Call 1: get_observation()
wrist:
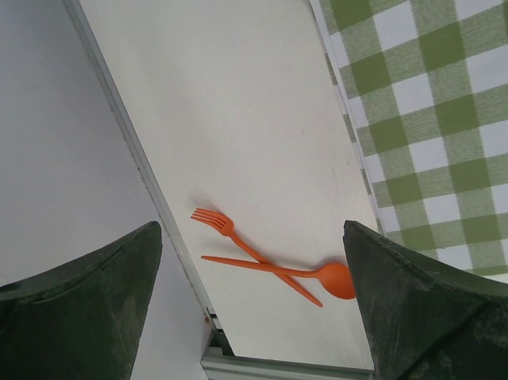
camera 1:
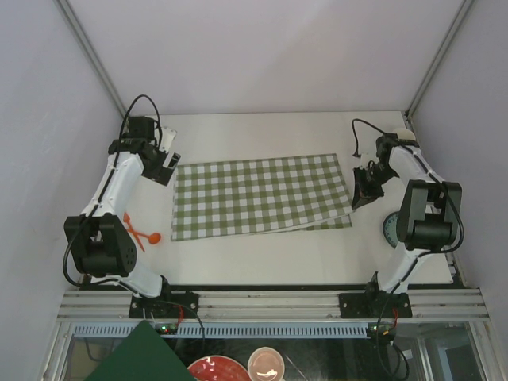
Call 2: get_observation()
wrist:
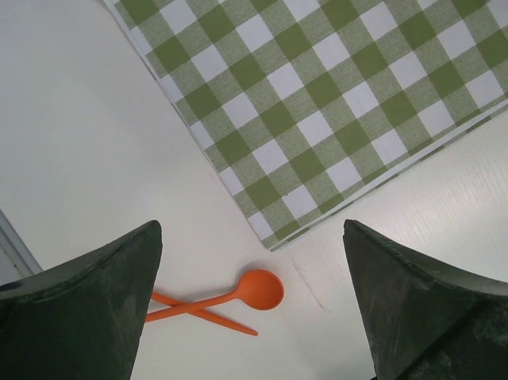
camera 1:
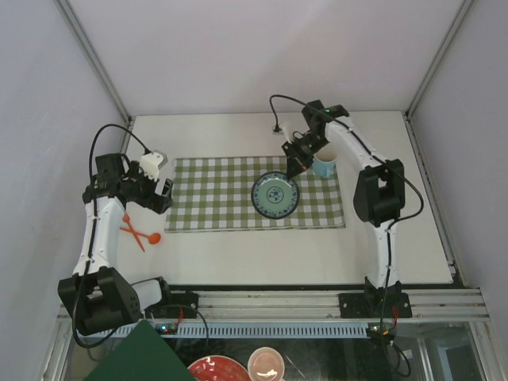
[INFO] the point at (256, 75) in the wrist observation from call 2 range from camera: 27.9 cm.
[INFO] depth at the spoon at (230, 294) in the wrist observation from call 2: 29.6 cm.
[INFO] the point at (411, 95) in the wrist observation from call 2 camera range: 27.5 cm.
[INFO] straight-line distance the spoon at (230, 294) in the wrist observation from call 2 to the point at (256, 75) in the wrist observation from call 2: 20.7 cm.
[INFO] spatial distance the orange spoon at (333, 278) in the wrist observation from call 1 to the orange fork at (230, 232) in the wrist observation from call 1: 12.2 cm.
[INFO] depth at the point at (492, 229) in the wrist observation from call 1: 25.3 cm.
